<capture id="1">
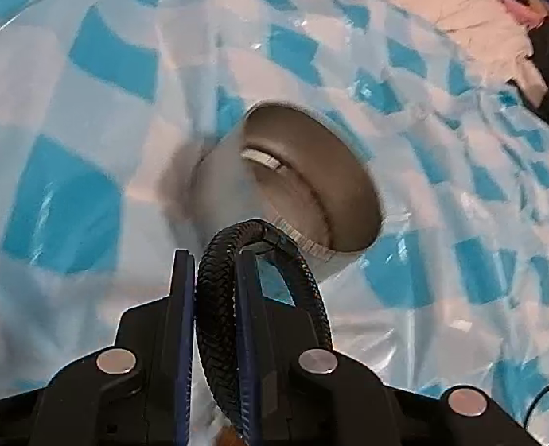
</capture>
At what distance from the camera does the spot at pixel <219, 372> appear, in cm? The camera is 11.9 centimetres from the spot at pixel <219, 372>.
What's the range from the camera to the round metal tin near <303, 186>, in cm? I'd estimate 30.8 centimetres.
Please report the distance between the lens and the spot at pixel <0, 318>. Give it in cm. 16.5 centimetres from the camera.
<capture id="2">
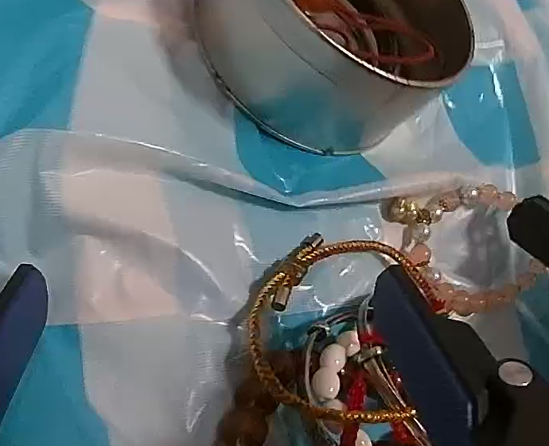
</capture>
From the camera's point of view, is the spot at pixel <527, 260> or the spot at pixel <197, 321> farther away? It would be the spot at pixel <527, 260>.
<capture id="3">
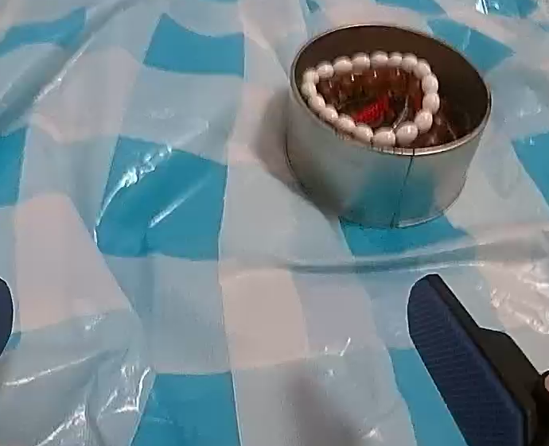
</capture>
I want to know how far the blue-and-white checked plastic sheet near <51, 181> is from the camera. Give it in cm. The blue-and-white checked plastic sheet near <51, 181> sits about 20.2 centimetres away.
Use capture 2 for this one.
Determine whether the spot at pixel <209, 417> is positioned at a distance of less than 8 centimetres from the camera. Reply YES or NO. NO
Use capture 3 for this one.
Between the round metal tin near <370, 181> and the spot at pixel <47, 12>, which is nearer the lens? The nearer one is the round metal tin near <370, 181>.
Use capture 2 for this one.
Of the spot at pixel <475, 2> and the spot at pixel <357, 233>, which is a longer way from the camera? The spot at pixel <475, 2> is further away.
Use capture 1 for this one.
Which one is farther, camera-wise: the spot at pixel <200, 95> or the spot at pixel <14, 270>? Looks like the spot at pixel <200, 95>.
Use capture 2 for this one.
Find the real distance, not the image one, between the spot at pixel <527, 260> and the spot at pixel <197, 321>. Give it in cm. They're about 16.4 centimetres apart.
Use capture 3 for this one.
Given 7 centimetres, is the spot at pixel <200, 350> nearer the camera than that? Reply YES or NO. NO
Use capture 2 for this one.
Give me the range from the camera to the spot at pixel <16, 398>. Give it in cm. About 9.8 centimetres.
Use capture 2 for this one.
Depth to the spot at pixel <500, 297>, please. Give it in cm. 19.0 centimetres.
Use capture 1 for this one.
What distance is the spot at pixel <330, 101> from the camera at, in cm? Roughly 41.5 centimetres.
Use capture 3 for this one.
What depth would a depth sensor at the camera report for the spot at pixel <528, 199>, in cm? Around 22.9 centimetres.
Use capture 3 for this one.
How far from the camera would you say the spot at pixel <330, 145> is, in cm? 20.5 centimetres, roughly.
